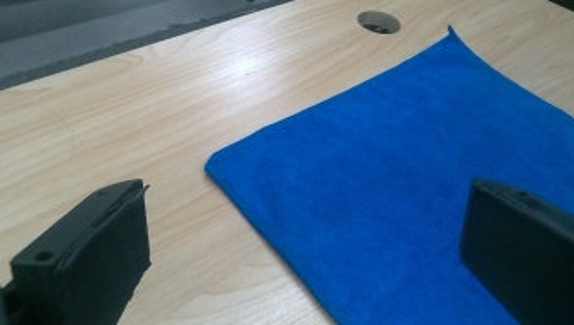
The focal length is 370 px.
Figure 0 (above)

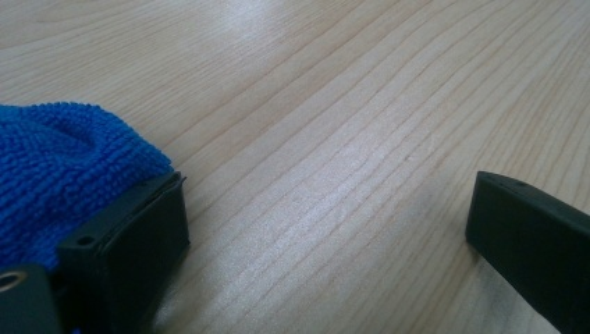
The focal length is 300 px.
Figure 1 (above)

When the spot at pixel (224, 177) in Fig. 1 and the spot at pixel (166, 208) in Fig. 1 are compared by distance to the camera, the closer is the spot at pixel (166, 208) in Fig. 1.
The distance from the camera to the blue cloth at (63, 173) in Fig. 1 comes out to 0.07 m.
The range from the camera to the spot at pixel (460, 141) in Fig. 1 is 0.11 m.
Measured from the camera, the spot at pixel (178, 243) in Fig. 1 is 0.08 m away.
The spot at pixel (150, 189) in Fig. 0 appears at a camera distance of 0.24 m.
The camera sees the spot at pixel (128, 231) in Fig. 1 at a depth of 0.06 m.
